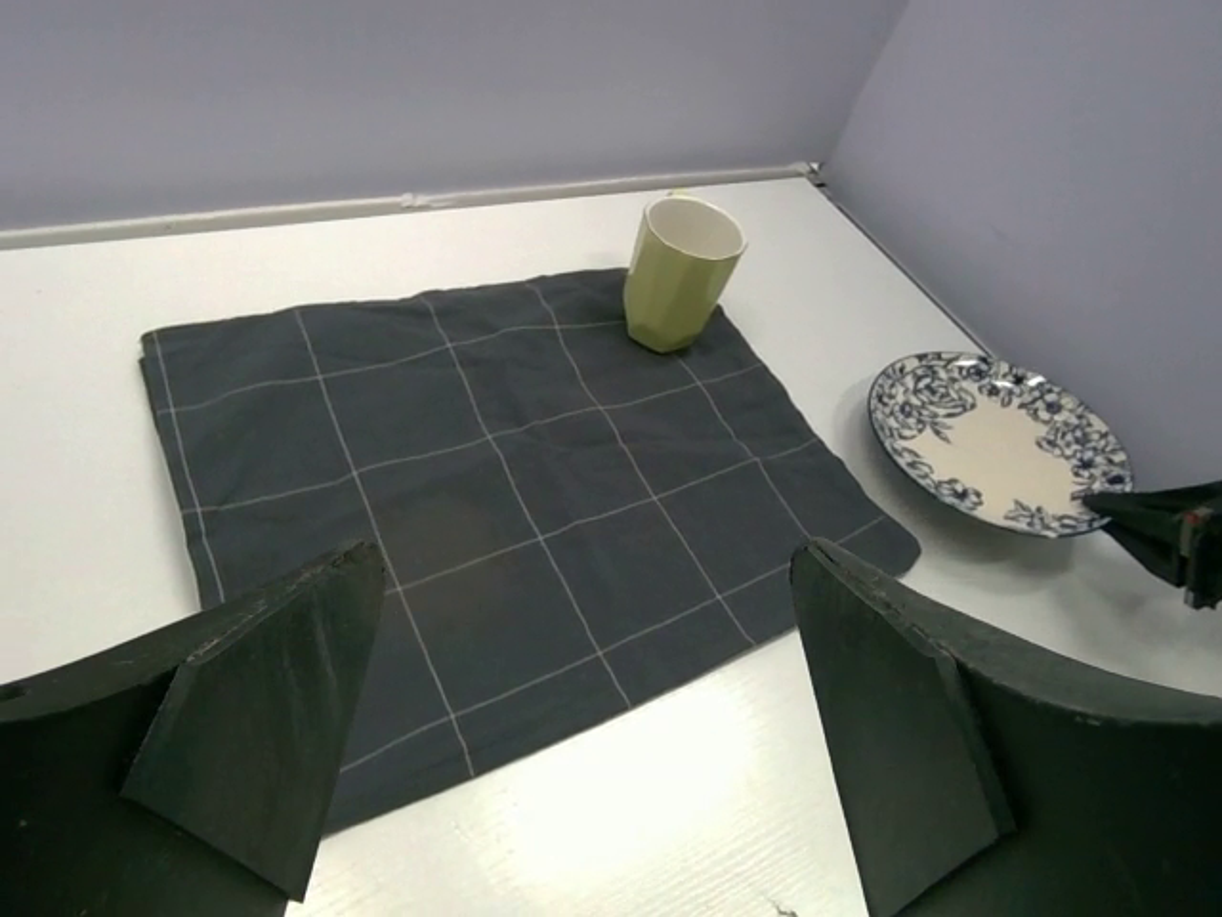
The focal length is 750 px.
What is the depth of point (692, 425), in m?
0.597
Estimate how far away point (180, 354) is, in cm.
51.0
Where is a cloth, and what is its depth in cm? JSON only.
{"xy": [587, 505], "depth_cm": 52.2}
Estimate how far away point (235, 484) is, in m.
0.458
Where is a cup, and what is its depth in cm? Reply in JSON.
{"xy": [690, 243], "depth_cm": 60.7}
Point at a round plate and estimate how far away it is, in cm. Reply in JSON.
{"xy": [1012, 449], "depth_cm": 64.1}
